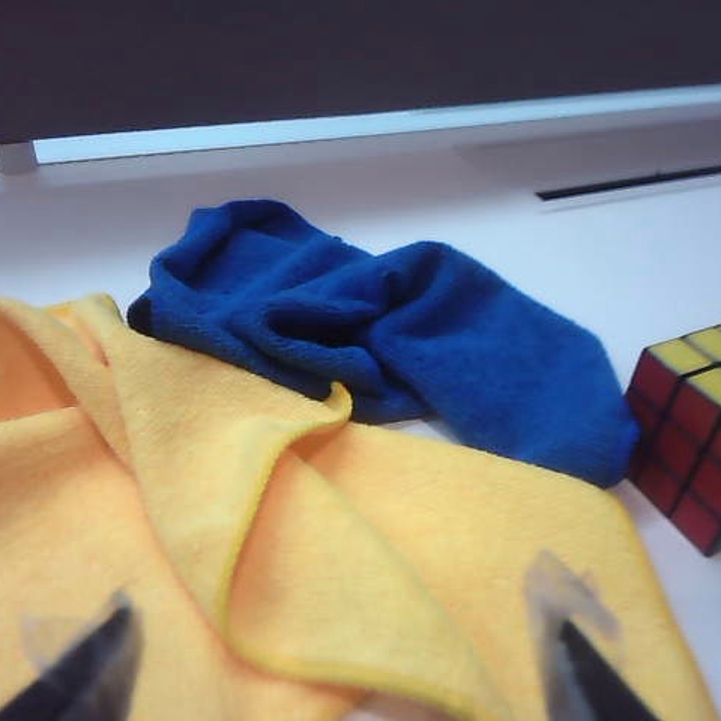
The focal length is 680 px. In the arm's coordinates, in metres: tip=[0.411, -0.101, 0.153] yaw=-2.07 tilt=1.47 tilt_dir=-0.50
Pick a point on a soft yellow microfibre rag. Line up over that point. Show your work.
Soft yellow microfibre rag: pixel (256, 556)
Spot straight below the gripper: below the picture
Offset right in the picture ≈ -0.035 m
Offset up in the picture ≈ 0.083 m
Picture right, in the arm's axes = (cos(yaw), sin(yaw)) = (cos(-2.07), sin(-2.07)) = (-0.479, -0.878)
Picture up, in the arm's axes = (-sin(yaw), cos(yaw)) = (0.878, -0.479)
Move = offset right * picture right + offset up * picture up = -0.035 * (-0.479, -0.878) + 0.083 * (0.878, -0.479) = (0.090, -0.009) m
Target = tip + move = (0.411, -0.101) + (0.090, -0.009) = (0.501, -0.110) m
Distance to move = sqrt(0.090^2 + (-0.009)^2) = 0.090 m
Already lined up (within 0.02 m)? 0.090 >= 0.02, so no
